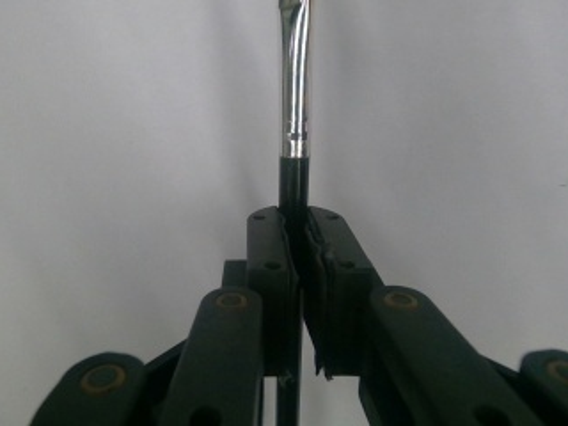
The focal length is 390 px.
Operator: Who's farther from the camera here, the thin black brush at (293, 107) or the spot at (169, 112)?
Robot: The spot at (169, 112).
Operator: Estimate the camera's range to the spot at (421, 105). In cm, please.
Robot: 13 cm.
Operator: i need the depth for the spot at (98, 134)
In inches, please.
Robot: 5 in.
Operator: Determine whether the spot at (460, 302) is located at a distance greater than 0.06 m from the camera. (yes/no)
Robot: Yes.
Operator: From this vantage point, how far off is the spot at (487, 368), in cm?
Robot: 5 cm.
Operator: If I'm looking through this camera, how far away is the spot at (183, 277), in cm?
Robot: 14 cm.
